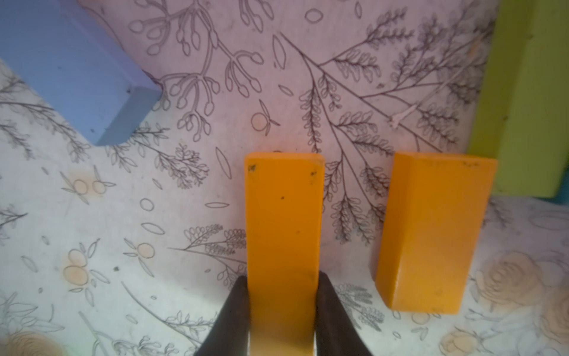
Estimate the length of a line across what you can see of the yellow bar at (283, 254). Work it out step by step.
Real size ≈ 2.8 cm
Endpoints: (247, 254), (319, 254)
Size in pixels = 319 - 247 = 72 px
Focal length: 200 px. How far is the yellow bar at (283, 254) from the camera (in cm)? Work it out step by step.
Depth = focal length · real size / size in pixels = 200 · 2.8 / 72 = 7.8 cm
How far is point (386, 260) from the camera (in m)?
0.084
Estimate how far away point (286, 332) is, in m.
0.087
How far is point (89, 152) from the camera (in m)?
0.089
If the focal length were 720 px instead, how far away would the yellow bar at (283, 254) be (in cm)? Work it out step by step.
Depth = focal length · real size / size in pixels = 720 · 2.8 / 72 = 28.0 cm
